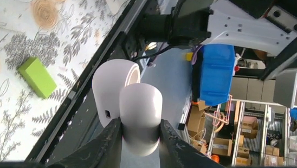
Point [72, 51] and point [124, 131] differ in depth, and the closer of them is point [124, 131].
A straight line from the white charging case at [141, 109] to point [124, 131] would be 2.1 cm long.
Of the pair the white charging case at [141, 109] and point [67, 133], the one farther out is point [67, 133].
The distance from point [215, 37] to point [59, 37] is 30.4 cm.
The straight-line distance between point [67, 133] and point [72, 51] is 12.8 cm.
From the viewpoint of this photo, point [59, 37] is 33.0 cm away.
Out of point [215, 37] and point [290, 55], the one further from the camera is point [215, 37].
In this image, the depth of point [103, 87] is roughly 12.9 cm.
